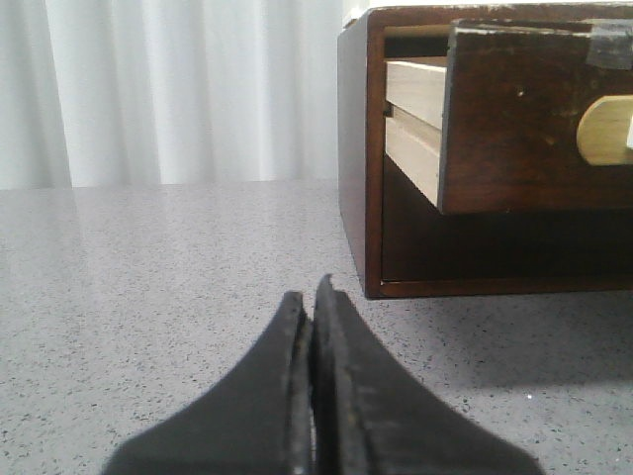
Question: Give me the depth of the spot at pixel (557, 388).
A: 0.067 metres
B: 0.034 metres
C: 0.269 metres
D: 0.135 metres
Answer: C: 0.269 metres

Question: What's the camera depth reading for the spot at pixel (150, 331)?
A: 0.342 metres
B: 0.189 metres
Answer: A: 0.342 metres

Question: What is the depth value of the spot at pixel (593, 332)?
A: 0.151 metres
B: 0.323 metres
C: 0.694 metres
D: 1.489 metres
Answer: B: 0.323 metres

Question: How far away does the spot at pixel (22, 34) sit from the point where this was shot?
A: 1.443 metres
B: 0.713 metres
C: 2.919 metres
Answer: B: 0.713 metres

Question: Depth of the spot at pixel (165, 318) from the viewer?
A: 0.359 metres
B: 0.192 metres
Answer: A: 0.359 metres

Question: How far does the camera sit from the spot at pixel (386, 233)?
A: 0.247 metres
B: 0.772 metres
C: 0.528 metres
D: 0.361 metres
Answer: D: 0.361 metres

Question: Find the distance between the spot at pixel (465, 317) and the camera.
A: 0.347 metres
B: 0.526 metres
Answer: A: 0.347 metres

